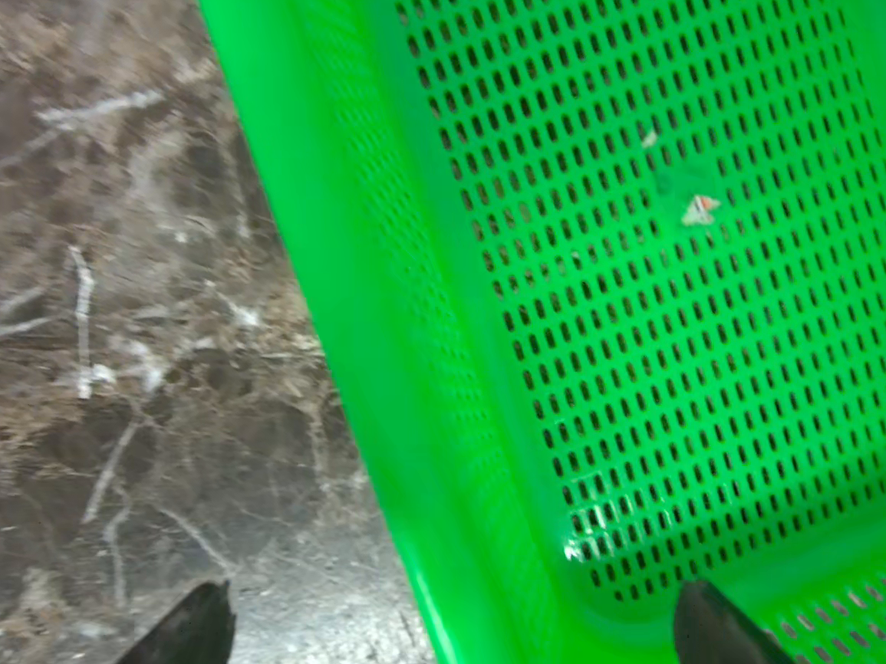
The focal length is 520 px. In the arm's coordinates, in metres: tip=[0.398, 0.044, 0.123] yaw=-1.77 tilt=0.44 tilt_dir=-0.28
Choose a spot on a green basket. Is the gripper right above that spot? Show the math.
Green basket: at (722, 148)
Spot straight below the gripper: (441, 567)
Gap right in the image ≈ 0.116 m
Gap up in the image ≈ 0.110 m
Image right, in the arm's axes = (cos(yaw), sin(yaw)) = (cos(-1.77), sin(-1.77)) = (-0.198, -0.980)
Image up, in the arm's axes = (-sin(yaw), cos(yaw)) = (0.980, -0.198)
Move = gap right × image right + gap up × image up = 0.116 × (-0.198, -0.980) + 0.110 × (0.980, -0.198) = (0.085, -0.135) m
New position = tip + move = (0.398, 0.044) + (0.085, -0.135) = (0.483, -0.091) m
Length of the move = √(0.085² + (-0.135)²) = 0.160 m
Lined up (within 0.02 m)? 0.160 ≥ 0.02, so no
